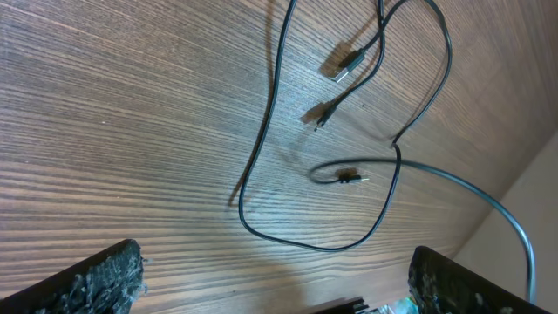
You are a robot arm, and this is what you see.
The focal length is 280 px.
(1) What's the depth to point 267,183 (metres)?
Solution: Somewhere near 0.250 m.
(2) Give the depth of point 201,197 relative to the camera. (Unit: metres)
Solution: It's 0.220 m away.
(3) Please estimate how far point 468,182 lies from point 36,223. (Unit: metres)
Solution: Just about 0.602 m.
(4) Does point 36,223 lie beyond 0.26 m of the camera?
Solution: no
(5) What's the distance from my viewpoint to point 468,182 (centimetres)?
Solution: Looks like 51.4 cm.
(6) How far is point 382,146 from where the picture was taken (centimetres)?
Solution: It's about 31.4 cm away.
